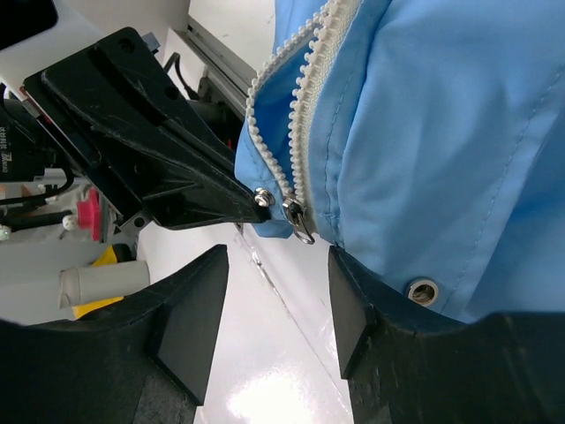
Report the depth value at the surface at (309, 56). In cm, please. Number only. 11.2
how far away is the white table near (282, 363) from the surface at (271, 267)
In cm, please. Number only. 11.2
Let me know the depth of the surface at (252, 374). In cm, please. Number only. 46.1
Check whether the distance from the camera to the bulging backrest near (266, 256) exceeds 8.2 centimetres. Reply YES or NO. Not found
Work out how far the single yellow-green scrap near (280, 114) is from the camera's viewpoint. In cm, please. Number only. Not in the image
Range to the round snap near (423, 289)? In cm, please. Number only. 13.3
